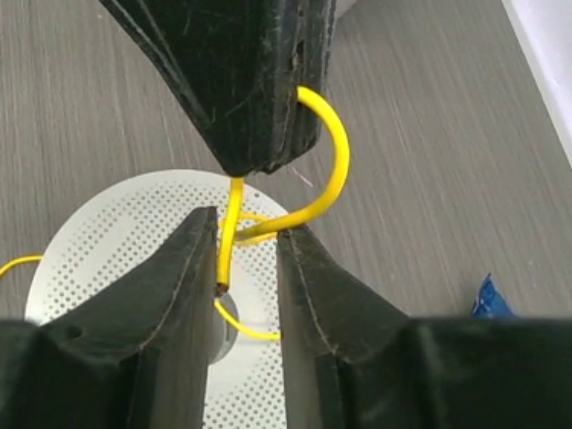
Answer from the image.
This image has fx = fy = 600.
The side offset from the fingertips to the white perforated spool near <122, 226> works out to 8 cm left.
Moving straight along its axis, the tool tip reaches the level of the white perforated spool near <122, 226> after 12 cm.
